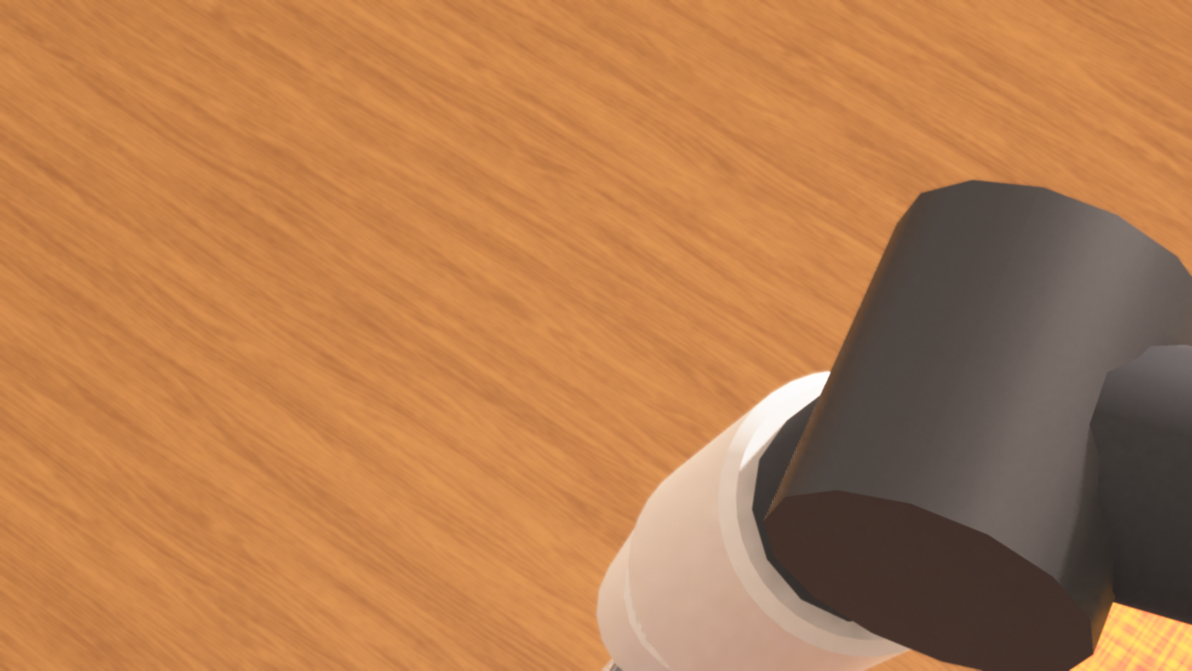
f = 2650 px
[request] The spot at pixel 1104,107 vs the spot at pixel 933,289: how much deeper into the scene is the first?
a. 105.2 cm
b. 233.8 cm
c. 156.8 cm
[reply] c. 156.8 cm
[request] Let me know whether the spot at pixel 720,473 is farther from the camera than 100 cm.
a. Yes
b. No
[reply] b. No
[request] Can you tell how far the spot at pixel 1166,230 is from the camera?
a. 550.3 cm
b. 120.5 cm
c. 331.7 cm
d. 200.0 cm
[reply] d. 200.0 cm
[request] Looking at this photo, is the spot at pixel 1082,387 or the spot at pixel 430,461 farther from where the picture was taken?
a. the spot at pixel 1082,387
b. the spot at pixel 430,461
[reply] b. the spot at pixel 430,461
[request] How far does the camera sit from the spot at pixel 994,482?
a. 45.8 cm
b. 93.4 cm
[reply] a. 45.8 cm
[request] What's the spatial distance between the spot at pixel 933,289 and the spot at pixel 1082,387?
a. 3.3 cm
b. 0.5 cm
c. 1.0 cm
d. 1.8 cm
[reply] a. 3.3 cm
